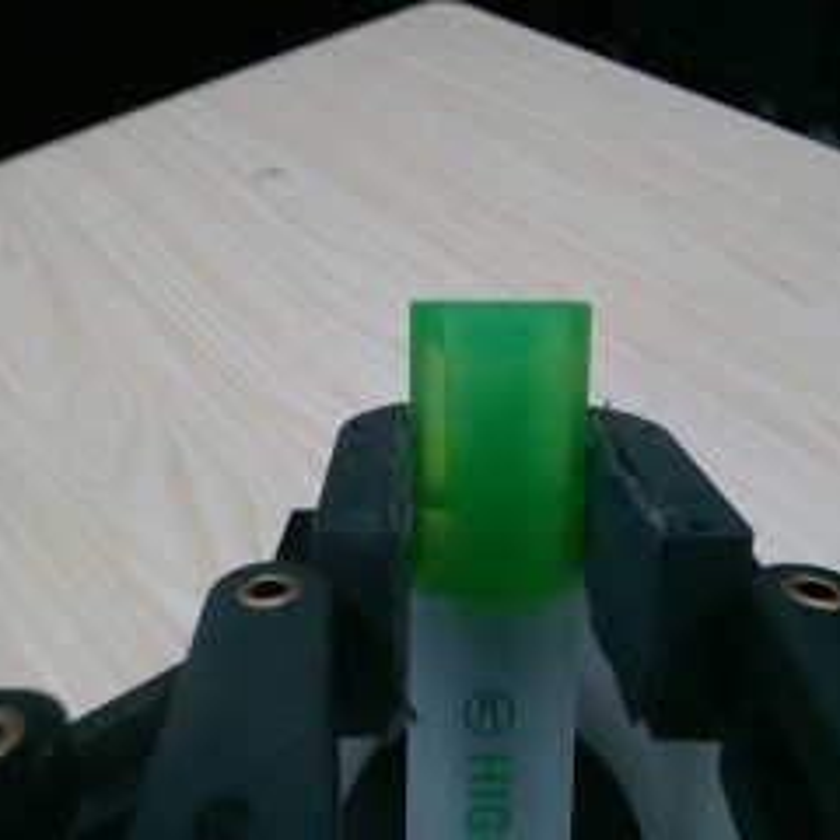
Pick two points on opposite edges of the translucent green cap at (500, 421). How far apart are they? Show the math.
Physical span ≈ 3.8 cm
Edges: (500, 302), (500, 607)
Span in the image = 607 - 302 = 305 px
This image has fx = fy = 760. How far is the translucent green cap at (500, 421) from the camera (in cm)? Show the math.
Distance = focal length * physical span / span in the image = 760 * 3.8 / 305 = 9.5 cm
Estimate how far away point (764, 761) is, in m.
0.067
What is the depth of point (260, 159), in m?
0.394
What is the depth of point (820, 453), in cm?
25.6
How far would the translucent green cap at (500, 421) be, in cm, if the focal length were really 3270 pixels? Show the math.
Distance = focal length * physical span / span in the image = 3270 * 3.8 / 305 = 40.7 cm
